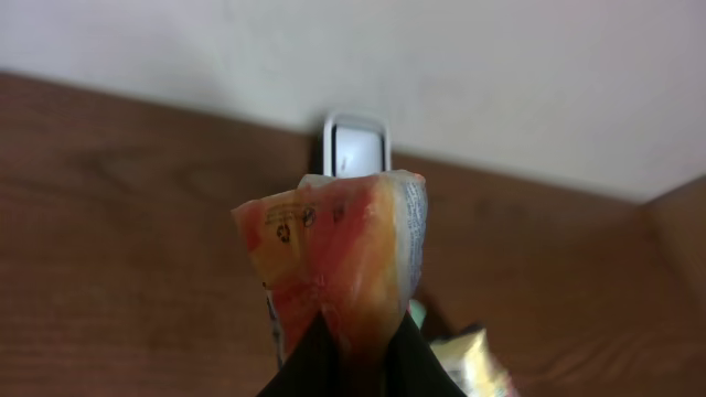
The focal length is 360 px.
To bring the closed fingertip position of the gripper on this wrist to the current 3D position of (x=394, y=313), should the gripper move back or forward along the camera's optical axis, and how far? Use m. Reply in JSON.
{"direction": "back", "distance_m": 0.017}

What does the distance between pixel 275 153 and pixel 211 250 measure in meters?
0.15

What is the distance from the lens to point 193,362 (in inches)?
12.80

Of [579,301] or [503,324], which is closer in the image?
[503,324]

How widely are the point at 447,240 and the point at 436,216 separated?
0.130 feet

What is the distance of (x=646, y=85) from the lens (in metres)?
0.47

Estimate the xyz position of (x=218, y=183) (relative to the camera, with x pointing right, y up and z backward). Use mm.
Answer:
(-158, 18, -414)

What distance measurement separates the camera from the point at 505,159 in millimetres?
608

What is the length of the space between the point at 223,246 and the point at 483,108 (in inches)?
14.84

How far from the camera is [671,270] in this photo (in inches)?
29.66

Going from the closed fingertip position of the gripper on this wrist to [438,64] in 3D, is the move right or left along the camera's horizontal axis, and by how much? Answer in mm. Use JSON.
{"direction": "right", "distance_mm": 98}

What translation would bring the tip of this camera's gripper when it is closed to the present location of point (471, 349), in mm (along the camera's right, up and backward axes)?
(111, -108, -243)

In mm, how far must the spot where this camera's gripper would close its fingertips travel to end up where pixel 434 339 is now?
386

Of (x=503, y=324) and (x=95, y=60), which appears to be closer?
(x=95, y=60)

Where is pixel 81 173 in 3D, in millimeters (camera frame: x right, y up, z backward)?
(-277, 26, -357)

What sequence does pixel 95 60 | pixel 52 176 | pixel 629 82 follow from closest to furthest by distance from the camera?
pixel 52 176
pixel 95 60
pixel 629 82

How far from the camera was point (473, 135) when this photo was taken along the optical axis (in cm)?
54.1

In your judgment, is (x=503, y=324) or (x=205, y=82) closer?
(x=205, y=82)

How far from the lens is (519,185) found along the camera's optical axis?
0.66m

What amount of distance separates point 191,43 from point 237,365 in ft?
1.07

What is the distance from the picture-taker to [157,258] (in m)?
0.35

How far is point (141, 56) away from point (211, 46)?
7.7 centimetres

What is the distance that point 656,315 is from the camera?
65.7 cm

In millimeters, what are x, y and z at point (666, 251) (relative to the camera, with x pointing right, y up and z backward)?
(689, -116, -784)

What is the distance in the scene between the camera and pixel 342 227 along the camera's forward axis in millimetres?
84

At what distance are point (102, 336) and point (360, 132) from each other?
1.061 ft

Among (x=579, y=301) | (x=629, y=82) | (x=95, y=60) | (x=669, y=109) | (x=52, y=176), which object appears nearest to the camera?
(x=52, y=176)
